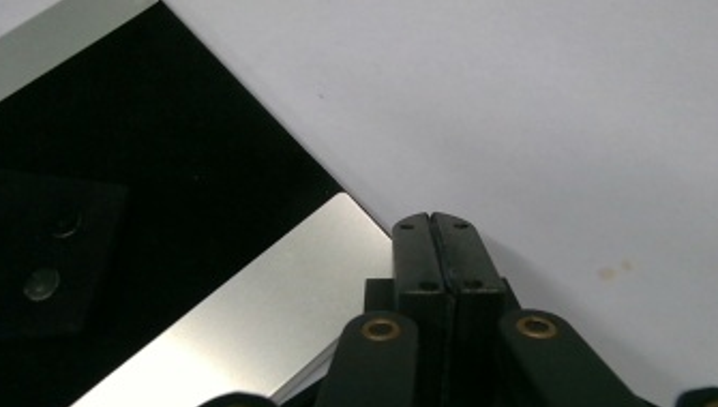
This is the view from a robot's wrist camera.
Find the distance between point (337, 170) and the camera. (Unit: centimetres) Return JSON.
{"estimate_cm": 12.9}
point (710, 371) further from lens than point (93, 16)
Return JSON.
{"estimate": false}
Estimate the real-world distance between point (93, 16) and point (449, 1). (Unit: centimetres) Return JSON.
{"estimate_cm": 12.6}
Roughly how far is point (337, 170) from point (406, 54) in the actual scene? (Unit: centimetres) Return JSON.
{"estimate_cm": 4.4}
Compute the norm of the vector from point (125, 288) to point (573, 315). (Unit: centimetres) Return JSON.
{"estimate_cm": 10.9}
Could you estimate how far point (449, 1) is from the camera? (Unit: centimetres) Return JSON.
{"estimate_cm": 15.0}
